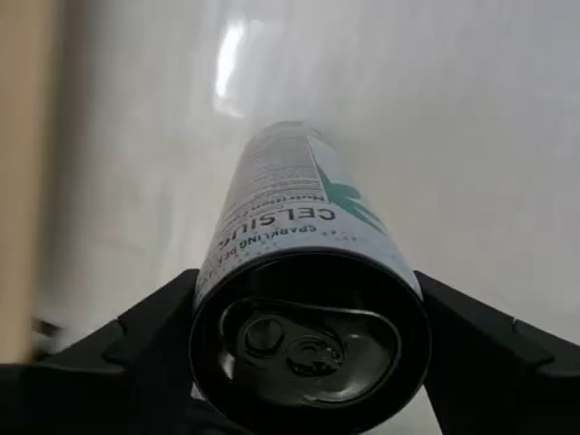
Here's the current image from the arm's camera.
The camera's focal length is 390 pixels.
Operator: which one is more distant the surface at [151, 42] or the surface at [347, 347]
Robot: The surface at [151, 42].
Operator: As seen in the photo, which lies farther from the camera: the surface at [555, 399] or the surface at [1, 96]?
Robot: The surface at [1, 96].
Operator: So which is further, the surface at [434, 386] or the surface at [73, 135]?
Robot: The surface at [73, 135].
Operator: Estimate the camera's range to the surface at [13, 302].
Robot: 0.237 m.
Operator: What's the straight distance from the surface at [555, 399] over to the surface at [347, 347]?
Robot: 0.038 m.
